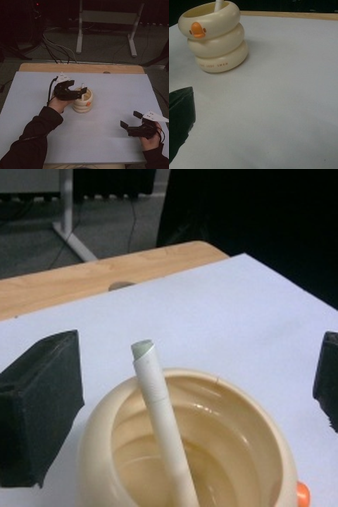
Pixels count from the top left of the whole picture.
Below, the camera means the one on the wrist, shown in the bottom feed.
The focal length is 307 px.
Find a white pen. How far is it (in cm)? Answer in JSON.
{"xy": [161, 411], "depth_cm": 14.5}
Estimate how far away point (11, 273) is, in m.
1.458
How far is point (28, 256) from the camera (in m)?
1.594
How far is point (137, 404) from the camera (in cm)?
17.1
